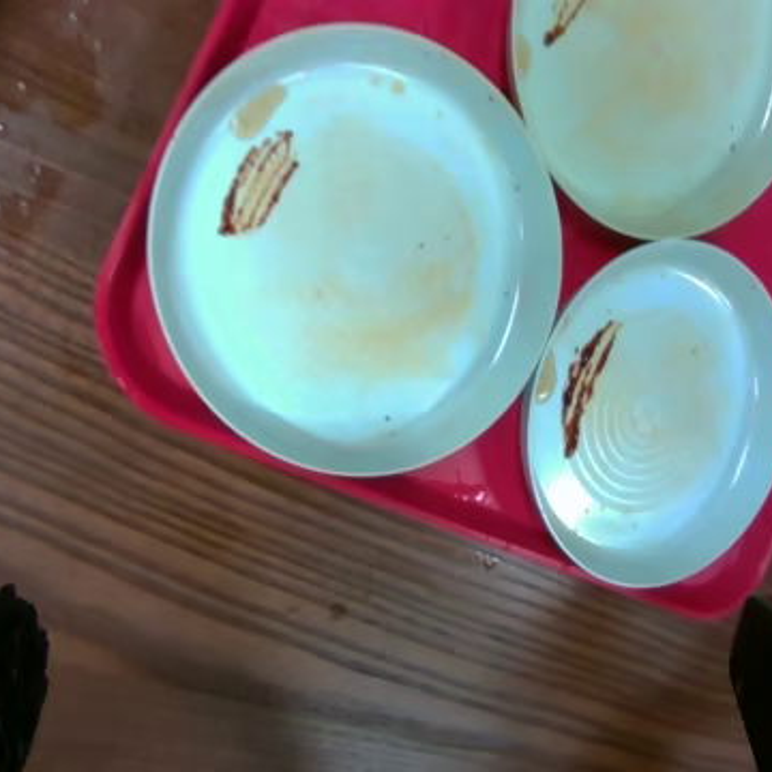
How far must the arm move sideways so the gripper is aligned with the plate at (659,395)?
Answer: right: 0.150 metres
Along the approach vector, what's the offset from the TCP to the plate at (659,395)?
Answer: about 0.273 metres
